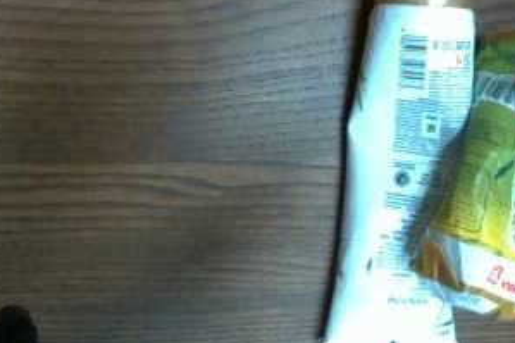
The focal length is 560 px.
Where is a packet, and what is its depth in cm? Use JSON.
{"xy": [488, 235], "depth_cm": 24.3}
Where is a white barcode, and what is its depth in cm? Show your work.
Position in the image: (412, 45)
Endpoints: (413, 35), (413, 88)
Span in the image = 88 - 35 = 53 px
Physical span ≈ 2.5 cm
Depth = focal length × physical span / span in the image = 560 × 2.5 / 53 = 26.4 cm
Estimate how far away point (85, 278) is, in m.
0.281
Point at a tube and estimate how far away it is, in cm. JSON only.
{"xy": [390, 323], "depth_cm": 28.6}
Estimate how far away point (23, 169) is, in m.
0.272
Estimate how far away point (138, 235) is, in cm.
28.3
